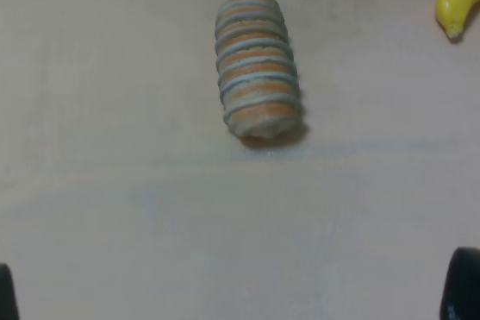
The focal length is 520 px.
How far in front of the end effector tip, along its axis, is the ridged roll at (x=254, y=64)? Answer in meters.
0.29 m

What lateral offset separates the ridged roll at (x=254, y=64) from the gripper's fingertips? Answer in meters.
right 0.03 m

